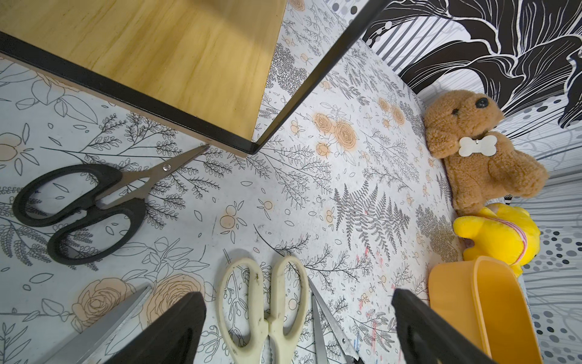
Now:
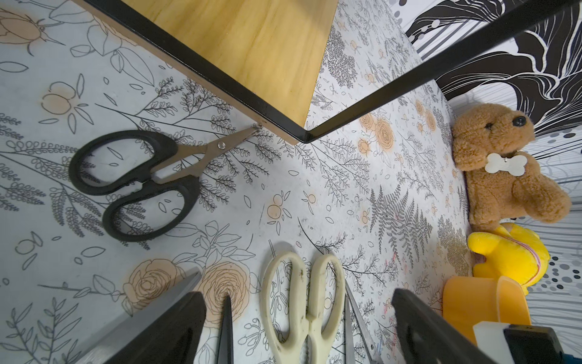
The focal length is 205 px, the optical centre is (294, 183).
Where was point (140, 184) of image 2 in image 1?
[85, 212]
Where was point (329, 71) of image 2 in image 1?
[279, 85]
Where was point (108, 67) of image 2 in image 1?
[52, 113]
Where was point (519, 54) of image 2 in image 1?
[472, 40]
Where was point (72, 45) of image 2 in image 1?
[18, 100]
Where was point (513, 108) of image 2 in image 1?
[479, 91]
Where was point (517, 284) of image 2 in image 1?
[503, 263]
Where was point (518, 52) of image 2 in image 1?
[471, 38]
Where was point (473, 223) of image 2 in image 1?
[457, 208]
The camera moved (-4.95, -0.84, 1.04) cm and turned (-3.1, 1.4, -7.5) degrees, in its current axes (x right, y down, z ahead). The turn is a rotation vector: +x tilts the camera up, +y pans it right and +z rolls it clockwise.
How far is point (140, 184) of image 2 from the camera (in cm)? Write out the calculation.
Match in image 1: (85, 212)
Lens distortion: small
With the camera's turn undone = (85, 212) rotated by (3.1, -1.4, 7.5) degrees = (74, 173)
Shift in x = 74 - 140 = -66 px
Pixels from centre = 74 - 294 = -220 px
Depth = (focal length × move right - pixels from centre × move ahead) / shift = (205 × (-4.95) - (-220) × 1.04) / (-66) = (-1014.75 - (-228.8)) / (-66) = -785.95 / (-66) = 11.9 cm
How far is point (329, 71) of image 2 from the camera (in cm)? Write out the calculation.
Match in image 1: (279, 85)
Lens distortion: small, but non-square pixels can throw off triangulation
Depth by eye ≈ 23.9 cm
